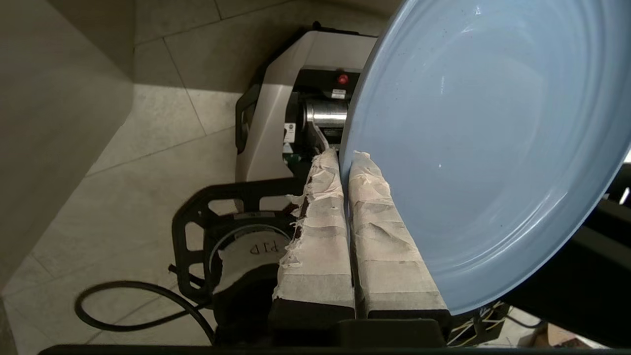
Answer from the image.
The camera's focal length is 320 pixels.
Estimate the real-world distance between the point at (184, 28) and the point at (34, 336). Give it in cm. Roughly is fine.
134
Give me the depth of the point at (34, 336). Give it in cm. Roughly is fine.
126
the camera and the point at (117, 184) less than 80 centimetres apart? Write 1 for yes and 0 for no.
0
